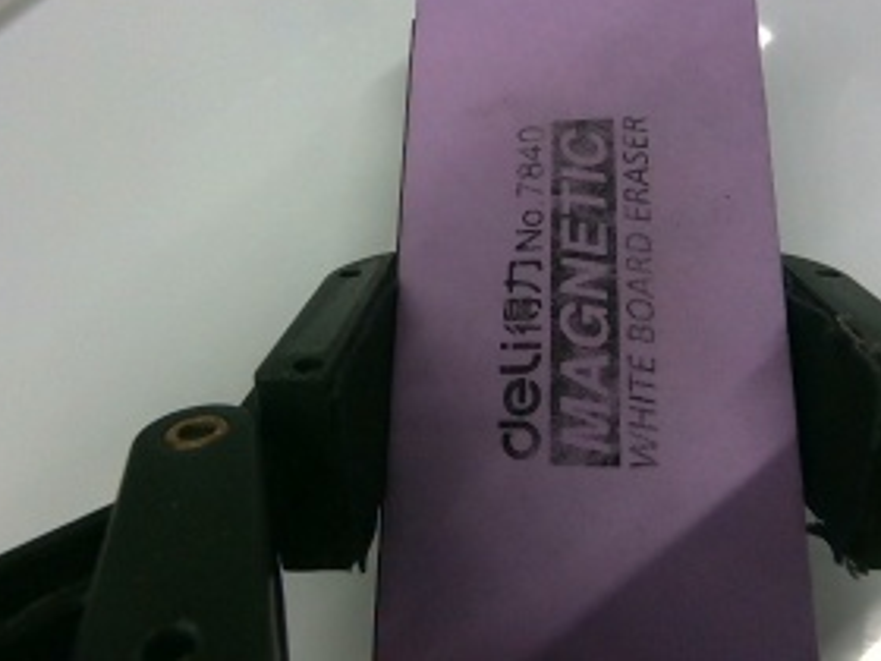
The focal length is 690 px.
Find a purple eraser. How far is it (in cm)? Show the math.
Location: (593, 527)
Edge pixels: (401, 294), (781, 294)
Apparent size = 781 − 401 = 380 px
Real size ≈ 4.5 cm
Distance = focal length × real size / apparent size = 690 × 4.5 / 380 = 8.2 cm
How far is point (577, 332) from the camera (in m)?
0.081
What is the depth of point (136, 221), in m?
0.135
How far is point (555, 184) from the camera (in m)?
0.086
